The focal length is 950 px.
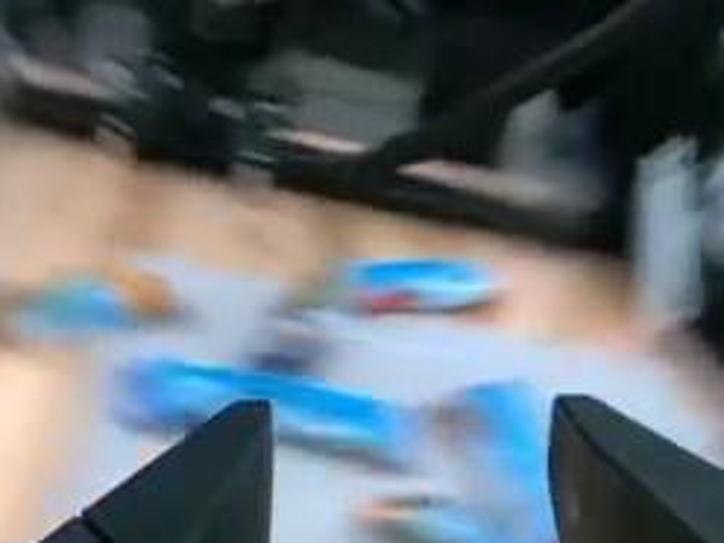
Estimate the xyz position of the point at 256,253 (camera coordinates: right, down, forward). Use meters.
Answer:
(-0.070, -0.011, 0.621)

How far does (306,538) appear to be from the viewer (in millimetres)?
371

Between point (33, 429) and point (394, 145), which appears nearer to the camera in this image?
point (33, 429)

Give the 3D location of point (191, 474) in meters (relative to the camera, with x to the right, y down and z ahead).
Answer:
(-0.015, 0.018, 0.083)

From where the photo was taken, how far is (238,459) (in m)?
0.088

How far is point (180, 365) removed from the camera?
0.450 metres

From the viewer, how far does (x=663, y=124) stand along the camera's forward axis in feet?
2.558

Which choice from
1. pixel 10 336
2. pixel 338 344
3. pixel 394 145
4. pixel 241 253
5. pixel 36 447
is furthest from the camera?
pixel 394 145

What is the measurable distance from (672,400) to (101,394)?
1.149ft

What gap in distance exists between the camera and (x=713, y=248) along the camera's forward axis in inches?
33.32

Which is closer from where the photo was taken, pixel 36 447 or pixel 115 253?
pixel 36 447

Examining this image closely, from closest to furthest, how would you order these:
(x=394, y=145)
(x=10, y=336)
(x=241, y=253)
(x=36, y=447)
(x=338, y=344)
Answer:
(x=36, y=447)
(x=10, y=336)
(x=338, y=344)
(x=241, y=253)
(x=394, y=145)

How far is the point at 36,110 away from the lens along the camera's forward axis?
0.742 metres

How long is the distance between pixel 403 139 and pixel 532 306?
0.197 meters

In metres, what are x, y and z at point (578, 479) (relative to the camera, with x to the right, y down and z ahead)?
(0.021, 0.021, 0.095)

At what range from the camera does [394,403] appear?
1.566ft

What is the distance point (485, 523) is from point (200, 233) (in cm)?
30.6

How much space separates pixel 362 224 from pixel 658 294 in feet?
0.770

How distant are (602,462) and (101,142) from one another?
690mm

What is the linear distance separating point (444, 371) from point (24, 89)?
0.445 meters

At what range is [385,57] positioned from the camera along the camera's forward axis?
0.584 metres

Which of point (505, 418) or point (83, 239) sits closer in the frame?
point (505, 418)

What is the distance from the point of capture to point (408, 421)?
0.471 meters
